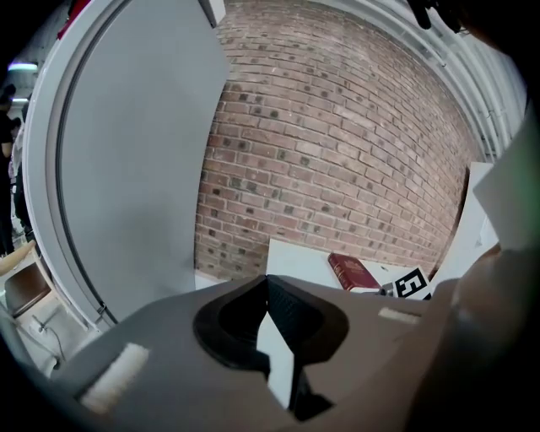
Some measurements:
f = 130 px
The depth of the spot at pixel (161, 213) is 34.5 centimeters.
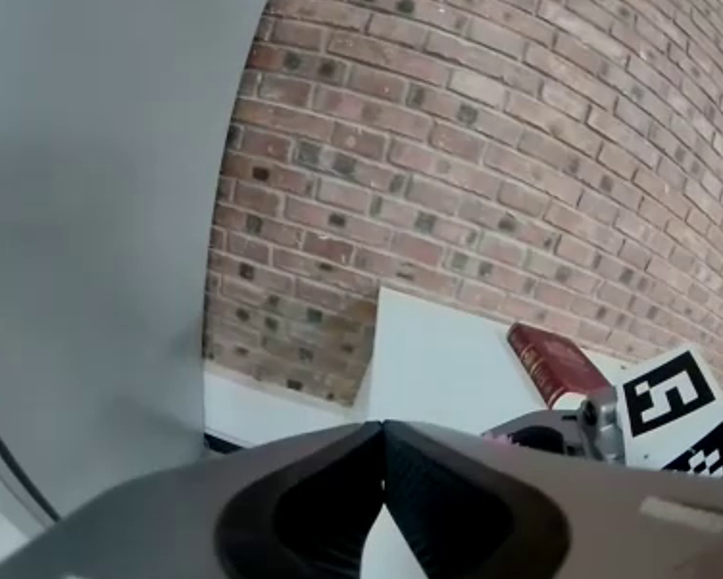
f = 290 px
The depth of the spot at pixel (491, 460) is 6.2 centimeters.
